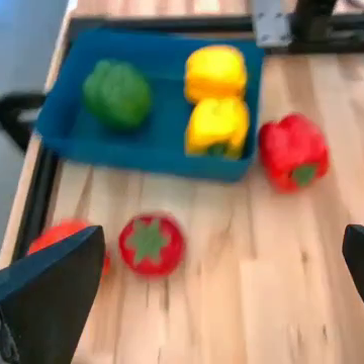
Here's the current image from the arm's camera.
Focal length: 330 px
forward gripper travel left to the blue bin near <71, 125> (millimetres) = 343
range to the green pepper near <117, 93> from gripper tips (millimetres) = 320
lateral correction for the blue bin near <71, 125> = left
